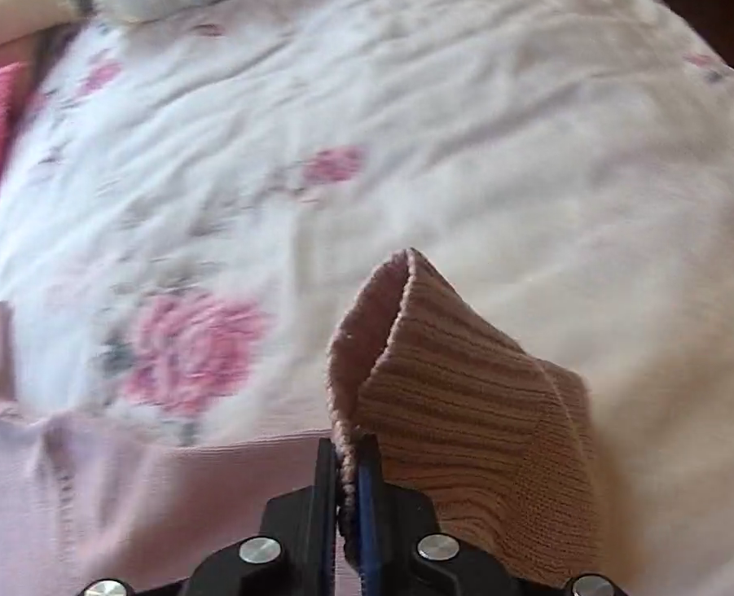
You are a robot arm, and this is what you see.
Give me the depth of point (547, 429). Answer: 15.5 cm, roughly.
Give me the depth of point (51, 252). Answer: 46.9 cm, roughly.
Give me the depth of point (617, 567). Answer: 19.4 cm, roughly.
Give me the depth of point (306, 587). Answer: 7.1 cm, roughly.
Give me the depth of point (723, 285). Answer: 24.7 cm, roughly.
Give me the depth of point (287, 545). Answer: 8.1 cm, roughly.
